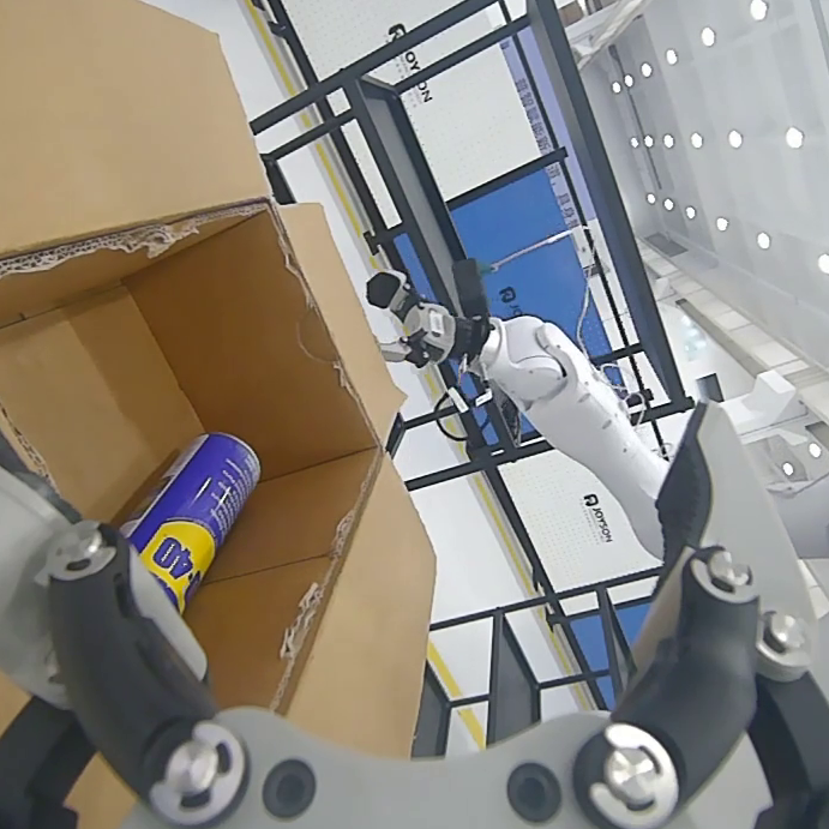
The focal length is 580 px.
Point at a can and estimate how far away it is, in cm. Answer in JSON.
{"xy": [179, 530], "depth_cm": 36.0}
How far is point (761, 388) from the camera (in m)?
5.34
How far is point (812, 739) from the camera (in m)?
0.07
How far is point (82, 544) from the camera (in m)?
0.09
